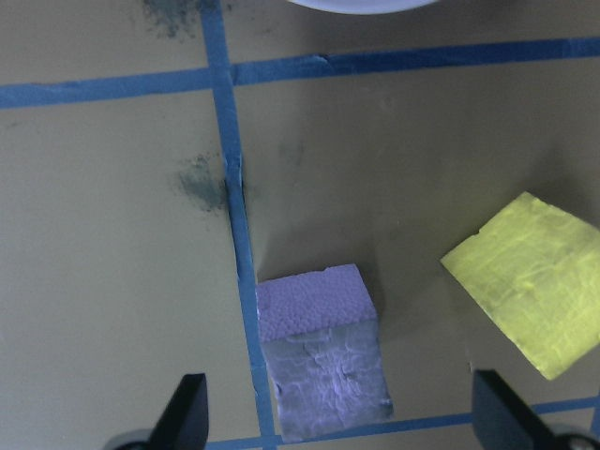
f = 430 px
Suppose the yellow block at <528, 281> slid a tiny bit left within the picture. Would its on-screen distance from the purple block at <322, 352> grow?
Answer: no
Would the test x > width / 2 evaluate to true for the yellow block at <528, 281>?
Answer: yes
